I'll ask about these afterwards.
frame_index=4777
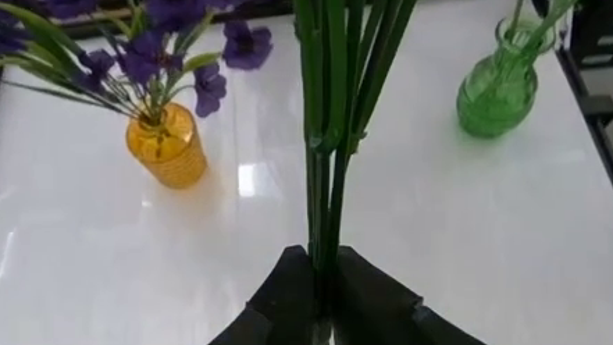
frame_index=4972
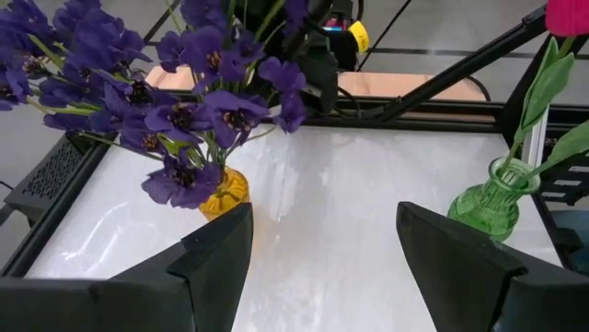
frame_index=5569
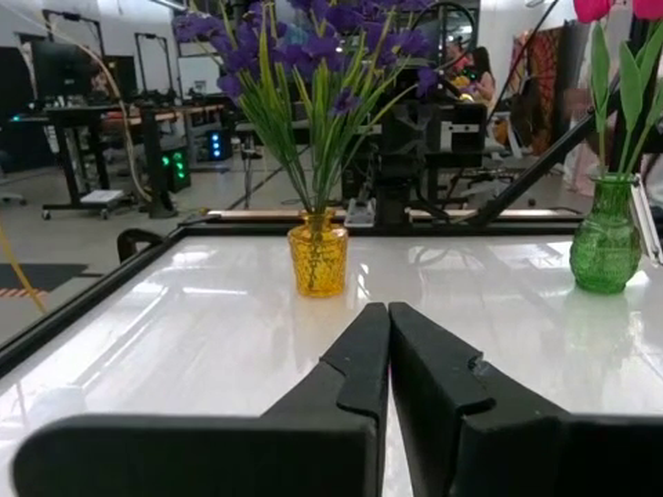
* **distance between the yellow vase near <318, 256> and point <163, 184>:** 4.29 meters.
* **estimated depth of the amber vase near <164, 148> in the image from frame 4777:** 0.44 meters.
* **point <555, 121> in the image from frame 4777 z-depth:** 0.53 meters.
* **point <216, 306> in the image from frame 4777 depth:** 0.44 meters.
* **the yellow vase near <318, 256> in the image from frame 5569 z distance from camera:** 0.53 meters.
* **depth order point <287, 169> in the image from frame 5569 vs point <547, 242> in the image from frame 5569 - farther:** Point <547, 242> in the image from frame 5569.
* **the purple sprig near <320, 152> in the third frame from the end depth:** 0.11 meters.
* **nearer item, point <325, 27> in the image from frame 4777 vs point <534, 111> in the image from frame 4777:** Point <325, 27> in the image from frame 4777.
